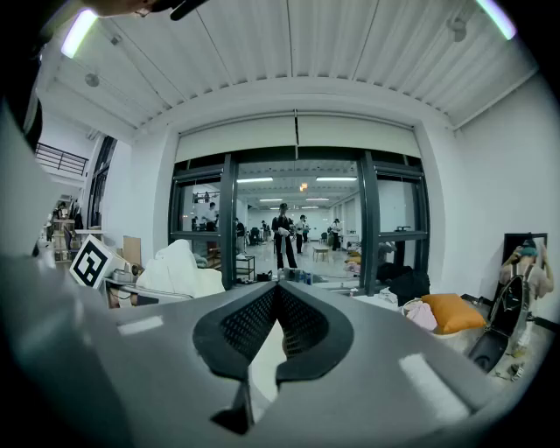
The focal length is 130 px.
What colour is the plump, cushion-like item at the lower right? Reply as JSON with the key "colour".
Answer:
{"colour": "orange"}
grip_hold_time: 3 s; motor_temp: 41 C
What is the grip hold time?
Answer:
3 s
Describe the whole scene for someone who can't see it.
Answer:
A wide-angle view looks past a dark gripper into a bright room with white walls and a ribbed white ceiling. A large dark-framed opening in the middle shows another lit area with several people standing in it. Soft items are piled on both sides, and a person stands at the far right.
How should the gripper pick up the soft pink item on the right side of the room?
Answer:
Pinch a fold of it gently and lift slowly so that it doesn't snag on the things around it.
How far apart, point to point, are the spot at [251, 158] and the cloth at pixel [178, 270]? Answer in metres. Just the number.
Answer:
1.80
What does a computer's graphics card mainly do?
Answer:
It does the calculations needed to produce the images shown on a screen.
